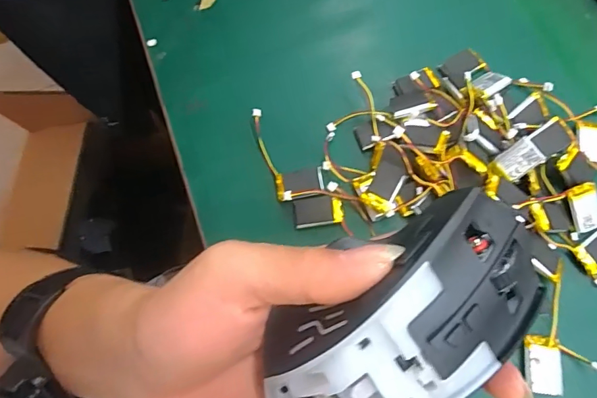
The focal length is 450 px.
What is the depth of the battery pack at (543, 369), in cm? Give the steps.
Edge pixels: (541, 336), (544, 396)
Physical span ≈ 3.6 cm
Span in pixels = √((544 - 541)² + (396 - 336)²) = 60 px
Distance = focal length × physical span / span in pixels = 450 × 3.6 / 60 = 27.0 cm
